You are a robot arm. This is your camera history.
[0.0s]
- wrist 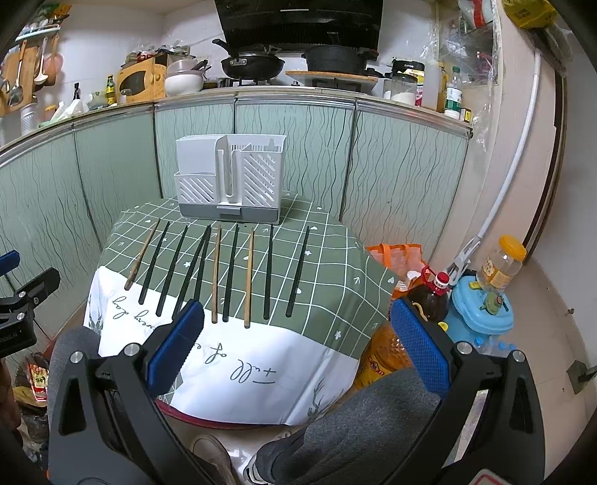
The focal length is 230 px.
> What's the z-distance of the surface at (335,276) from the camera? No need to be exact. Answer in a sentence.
In camera coordinates, the surface at (335,276) has a depth of 372 mm.
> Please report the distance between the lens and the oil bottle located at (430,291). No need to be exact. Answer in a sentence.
The oil bottle located at (430,291) is at a depth of 587 mm.
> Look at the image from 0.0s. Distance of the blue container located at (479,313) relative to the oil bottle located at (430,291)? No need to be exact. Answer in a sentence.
The estimated distance from the blue container located at (479,313) to the oil bottle located at (430,291) is 208 mm.
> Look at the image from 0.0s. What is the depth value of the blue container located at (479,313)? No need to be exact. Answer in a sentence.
The blue container located at (479,313) has a depth from the camera of 519 mm.
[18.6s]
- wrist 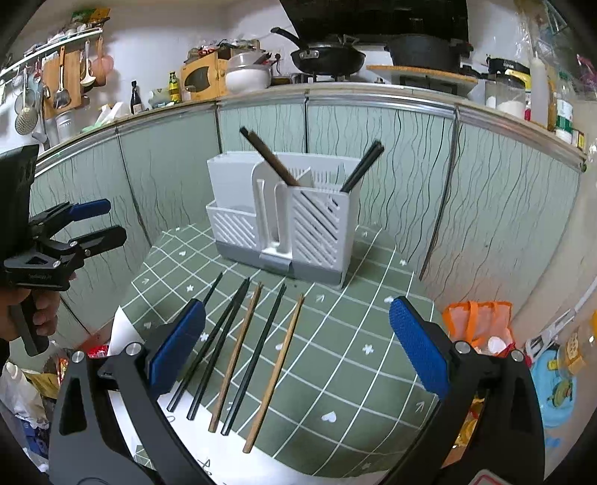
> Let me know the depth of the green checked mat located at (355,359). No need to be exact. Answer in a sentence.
From the lens, the green checked mat located at (355,359) is about 248 mm away.
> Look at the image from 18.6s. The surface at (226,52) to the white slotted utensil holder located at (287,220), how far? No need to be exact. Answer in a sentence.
Between the surface at (226,52) and the white slotted utensil holder located at (287,220), the distance is 1129 mm.
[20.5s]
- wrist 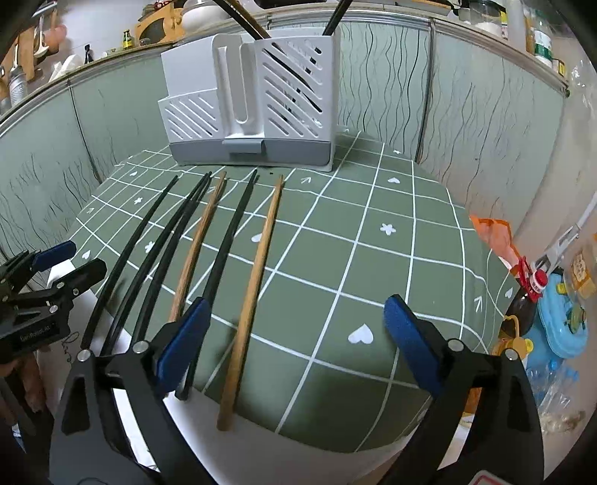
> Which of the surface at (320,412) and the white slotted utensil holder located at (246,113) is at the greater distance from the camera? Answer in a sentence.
Of the surface at (320,412) and the white slotted utensil holder located at (246,113), the more remote from the camera is the white slotted utensil holder located at (246,113).
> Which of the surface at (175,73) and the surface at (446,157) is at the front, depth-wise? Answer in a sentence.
In the depth comparison of the surface at (175,73) and the surface at (446,157), the closer one is the surface at (175,73).
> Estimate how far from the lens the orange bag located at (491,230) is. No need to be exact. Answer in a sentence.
The orange bag located at (491,230) appears at a camera distance of 452 mm.
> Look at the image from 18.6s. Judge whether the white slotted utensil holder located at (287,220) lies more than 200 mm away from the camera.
Yes
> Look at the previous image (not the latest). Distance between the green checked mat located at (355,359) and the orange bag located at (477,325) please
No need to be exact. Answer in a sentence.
The straight-line distance between the green checked mat located at (355,359) and the orange bag located at (477,325) is 488 mm.
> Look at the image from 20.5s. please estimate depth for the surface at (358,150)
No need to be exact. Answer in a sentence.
Looking through the camera, the surface at (358,150) is about 319 mm away.
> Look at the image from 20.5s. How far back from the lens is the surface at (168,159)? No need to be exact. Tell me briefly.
The surface at (168,159) sits 333 mm from the camera.
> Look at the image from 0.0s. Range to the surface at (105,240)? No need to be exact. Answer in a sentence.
Seen from the camera, the surface at (105,240) lies at a depth of 715 mm.
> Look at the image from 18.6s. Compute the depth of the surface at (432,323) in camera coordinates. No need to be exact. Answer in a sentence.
The image puts the surface at (432,323) at a depth of 81 mm.
